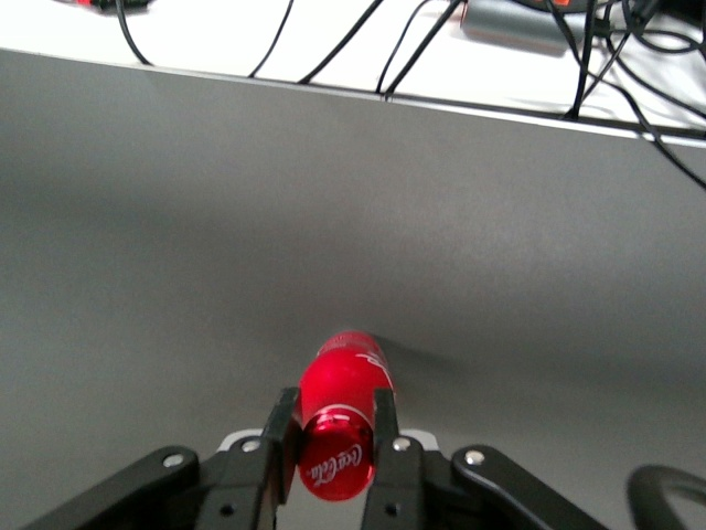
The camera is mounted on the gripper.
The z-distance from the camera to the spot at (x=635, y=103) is 13.3 inches.
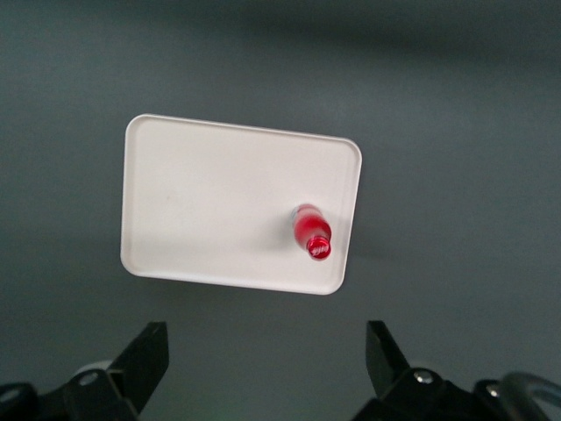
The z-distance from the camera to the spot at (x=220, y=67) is 20.7 inches.
